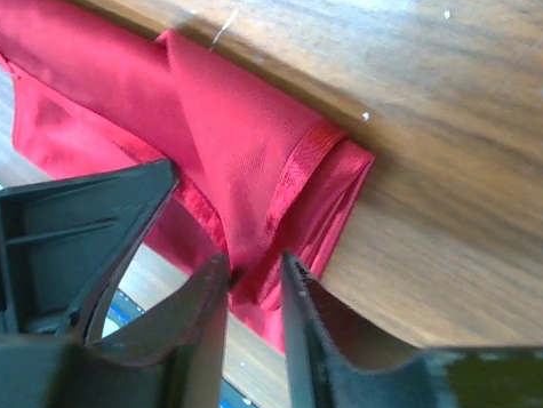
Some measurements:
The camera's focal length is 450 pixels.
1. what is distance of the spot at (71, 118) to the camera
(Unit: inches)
10.0 in.
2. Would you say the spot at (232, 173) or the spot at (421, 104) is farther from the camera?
The spot at (232, 173).
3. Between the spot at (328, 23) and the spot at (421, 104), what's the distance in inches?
1.3 in.
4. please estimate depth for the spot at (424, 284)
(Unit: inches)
6.4 in.
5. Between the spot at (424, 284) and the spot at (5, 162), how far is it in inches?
17.9 in.
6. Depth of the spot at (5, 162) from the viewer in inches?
18.1 in.
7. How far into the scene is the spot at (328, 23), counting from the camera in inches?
4.9 in.
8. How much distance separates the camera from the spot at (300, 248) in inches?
6.4 in.
